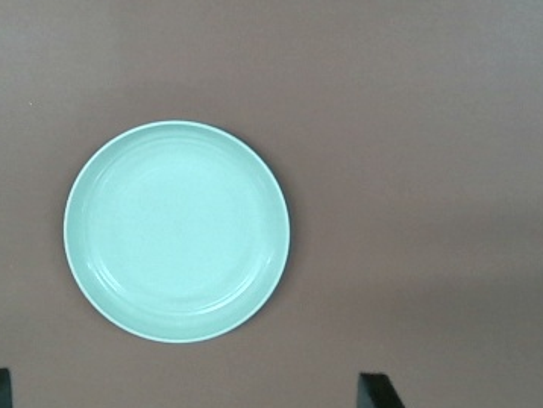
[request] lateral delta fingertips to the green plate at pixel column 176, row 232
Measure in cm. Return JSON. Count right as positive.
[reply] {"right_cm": -3.3}
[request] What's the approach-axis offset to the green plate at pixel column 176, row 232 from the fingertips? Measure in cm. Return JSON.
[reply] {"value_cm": 37.1}
